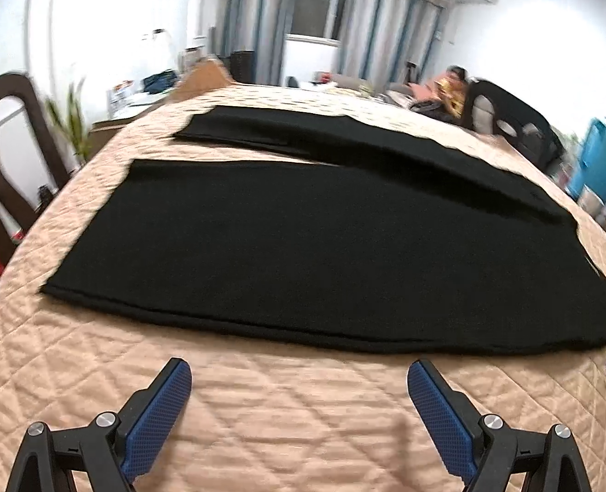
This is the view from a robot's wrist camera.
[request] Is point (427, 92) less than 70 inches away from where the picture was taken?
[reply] no
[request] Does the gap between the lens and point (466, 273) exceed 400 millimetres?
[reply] no
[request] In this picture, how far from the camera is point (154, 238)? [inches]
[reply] ~6.3 inches
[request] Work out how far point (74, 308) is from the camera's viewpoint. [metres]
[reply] ~0.113 metres
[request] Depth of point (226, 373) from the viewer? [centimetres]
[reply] ~10.6 centimetres
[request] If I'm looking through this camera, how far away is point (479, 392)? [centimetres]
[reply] ~11.0 centimetres
